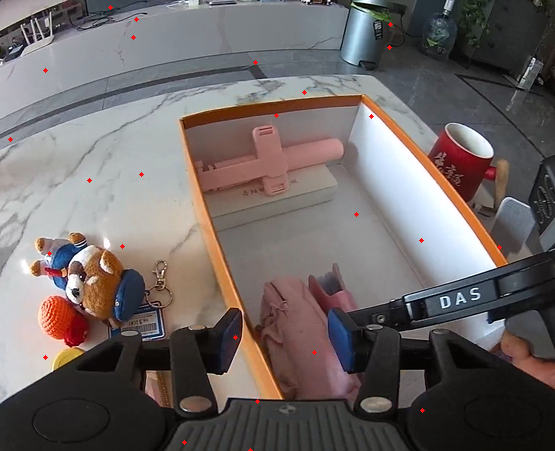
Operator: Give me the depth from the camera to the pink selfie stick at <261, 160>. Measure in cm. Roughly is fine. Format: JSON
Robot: {"answer_cm": 31}
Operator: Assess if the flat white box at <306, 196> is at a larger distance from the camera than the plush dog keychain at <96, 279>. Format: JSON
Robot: {"answer": true}
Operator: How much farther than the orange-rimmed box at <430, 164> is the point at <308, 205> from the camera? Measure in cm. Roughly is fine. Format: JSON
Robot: {"answer_cm": 10}
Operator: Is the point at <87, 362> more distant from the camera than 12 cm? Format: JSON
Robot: {"answer": false}
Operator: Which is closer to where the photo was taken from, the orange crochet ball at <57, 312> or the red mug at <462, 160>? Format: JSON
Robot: {"answer": "orange crochet ball"}
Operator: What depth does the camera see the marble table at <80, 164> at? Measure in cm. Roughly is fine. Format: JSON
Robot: {"answer_cm": 39}
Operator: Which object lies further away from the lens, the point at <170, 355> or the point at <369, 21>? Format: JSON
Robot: {"answer": "point at <369, 21>"}
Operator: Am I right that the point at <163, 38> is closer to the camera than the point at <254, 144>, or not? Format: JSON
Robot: {"answer": false}
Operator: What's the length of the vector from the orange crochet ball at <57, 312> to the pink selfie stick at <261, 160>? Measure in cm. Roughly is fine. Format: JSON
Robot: {"answer_cm": 25}
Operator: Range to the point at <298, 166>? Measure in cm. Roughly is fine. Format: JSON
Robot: {"answer_cm": 35}
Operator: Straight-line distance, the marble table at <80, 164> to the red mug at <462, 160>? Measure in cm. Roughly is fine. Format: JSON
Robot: {"answer_cm": 54}
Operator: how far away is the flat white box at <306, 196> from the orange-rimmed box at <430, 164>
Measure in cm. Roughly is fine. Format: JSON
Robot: {"answer_cm": 14}
